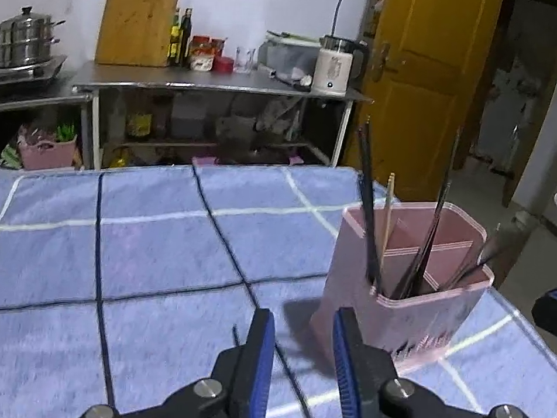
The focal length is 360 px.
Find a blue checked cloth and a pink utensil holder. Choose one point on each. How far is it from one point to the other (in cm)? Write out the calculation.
Blue checked cloth: pixel (51, 263), depth ~ 34.9 cm
Pink utensil holder: pixel (415, 329), depth ~ 30.6 cm
Gap across the image ~ 40.1 cm
Depth gap = 34.9 - 30.6 = 4.3 cm
Distance = sqrt(gap across the image**2 + depth gap**2) = sqrt(40.1**2 + 4.3**2) = 40.3 cm
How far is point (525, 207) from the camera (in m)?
2.74
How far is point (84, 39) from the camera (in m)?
1.20
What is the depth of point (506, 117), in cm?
339.5
